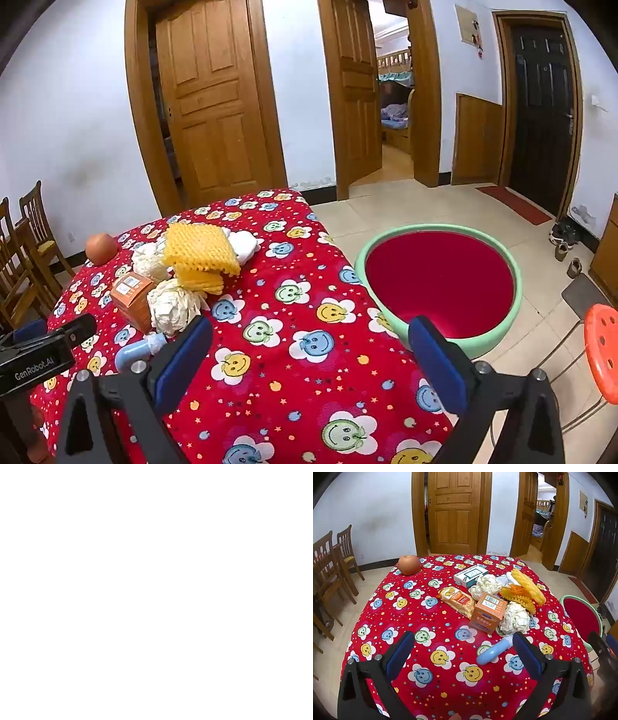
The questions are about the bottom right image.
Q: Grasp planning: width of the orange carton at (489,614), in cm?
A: 4.5 centimeters
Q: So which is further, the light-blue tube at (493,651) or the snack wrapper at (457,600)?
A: the snack wrapper
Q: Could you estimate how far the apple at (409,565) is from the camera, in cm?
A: 32.2 centimeters
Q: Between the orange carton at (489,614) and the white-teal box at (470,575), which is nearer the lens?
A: the orange carton
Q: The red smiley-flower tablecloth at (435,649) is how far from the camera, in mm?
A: 175 millimeters
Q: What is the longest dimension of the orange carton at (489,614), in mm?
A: 64 millimeters
